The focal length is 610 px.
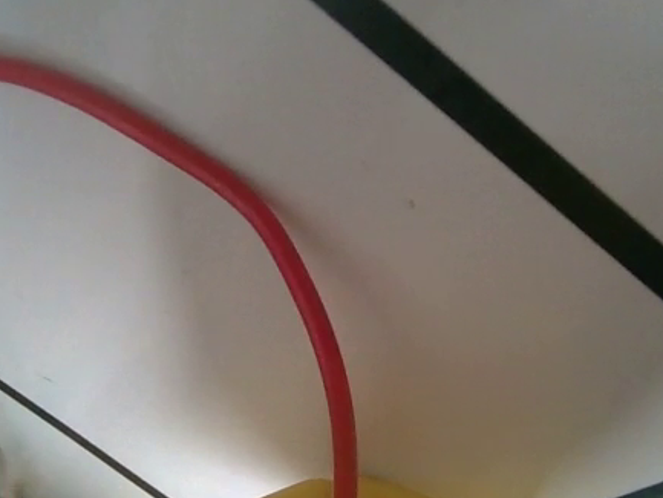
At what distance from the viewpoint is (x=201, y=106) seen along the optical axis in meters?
0.06

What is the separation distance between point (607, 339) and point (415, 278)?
20mm

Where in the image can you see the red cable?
(282,256)

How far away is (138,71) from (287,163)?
0.02 metres

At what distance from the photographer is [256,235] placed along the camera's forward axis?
0.07m

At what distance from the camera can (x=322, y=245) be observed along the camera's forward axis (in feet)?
0.22

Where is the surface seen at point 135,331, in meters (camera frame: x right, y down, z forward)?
(-0.029, 0.012, 0.088)

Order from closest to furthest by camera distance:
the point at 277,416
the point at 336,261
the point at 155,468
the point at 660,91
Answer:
the point at 660,91, the point at 336,261, the point at 277,416, the point at 155,468

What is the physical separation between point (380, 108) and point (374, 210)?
11 mm

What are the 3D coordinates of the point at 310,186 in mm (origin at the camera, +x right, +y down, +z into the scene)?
(-2, -6, 62)

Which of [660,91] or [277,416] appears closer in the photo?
[660,91]

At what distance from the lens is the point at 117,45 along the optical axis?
6.1 cm

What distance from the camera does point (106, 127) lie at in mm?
68

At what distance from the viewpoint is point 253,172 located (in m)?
0.06

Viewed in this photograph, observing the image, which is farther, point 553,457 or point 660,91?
point 553,457

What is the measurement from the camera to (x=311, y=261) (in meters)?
0.07

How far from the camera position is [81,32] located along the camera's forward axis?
62mm
